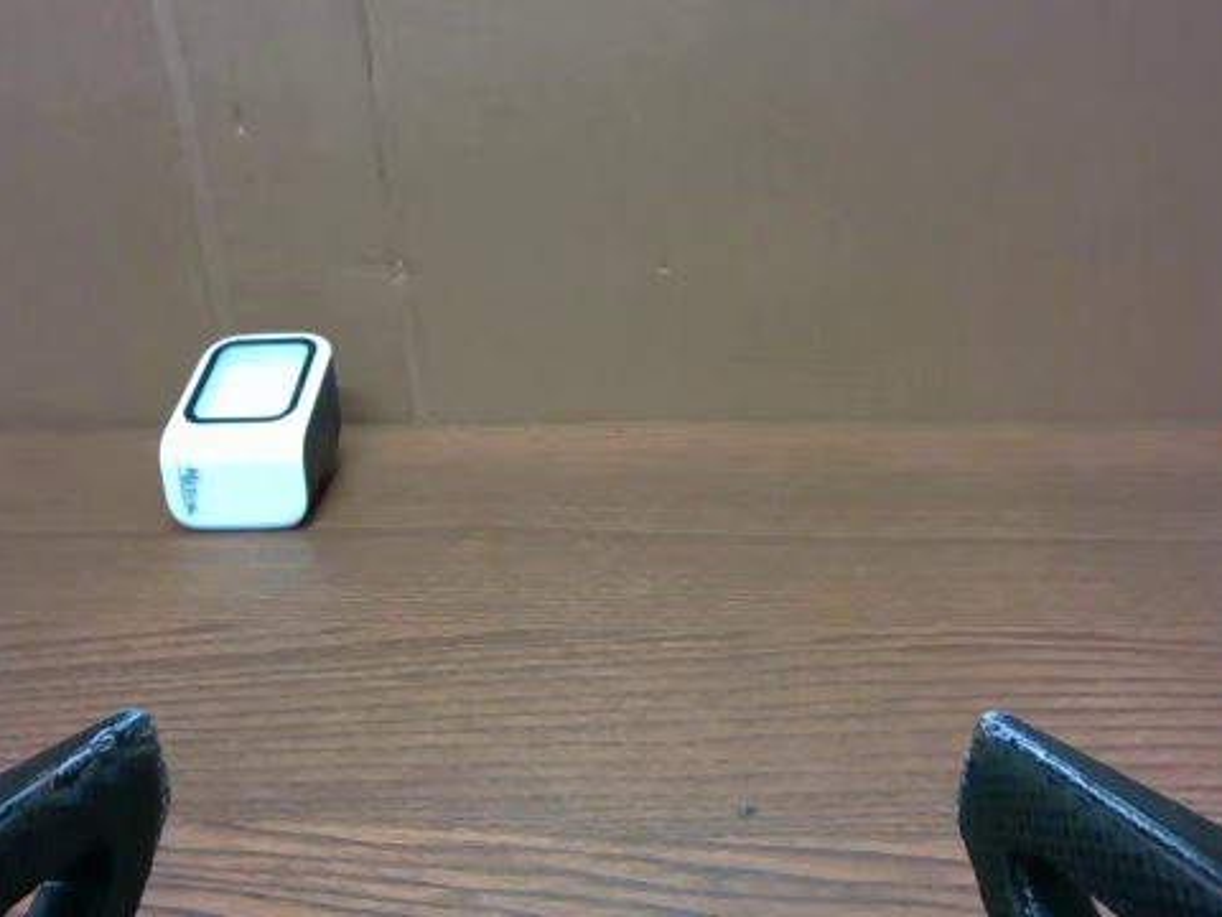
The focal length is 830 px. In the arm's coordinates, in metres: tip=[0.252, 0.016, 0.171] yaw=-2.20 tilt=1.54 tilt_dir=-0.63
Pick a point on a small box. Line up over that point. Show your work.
Small box: pixel (250, 434)
Where the gripper would land: below the picture
Error right in the picture ≈ -0.194 m
Error up in the picture ≈ 0.381 m
Picture right, in the arm's axes = (cos(yaw), sin(yaw)) = (cos(-2.20), sin(-2.20)) = (-0.589, -0.808)
Picture up, in the arm's axes = (-sin(yaw), cos(yaw)) = (0.808, -0.589)
Move = error right × picture right + error up × picture up = -0.194 × (-0.589, -0.808) + 0.381 × (0.808, -0.589) = (0.422, -0.068) m
Target = tip + move = (0.252, 0.016) + (0.422, -0.068) = (0.674, -0.052) m
Length of the move = √(0.422² + (-0.068)²) = 0.427 m
Already lined up (within 0.02 m)? 0.427 ≥ 0.02, so no
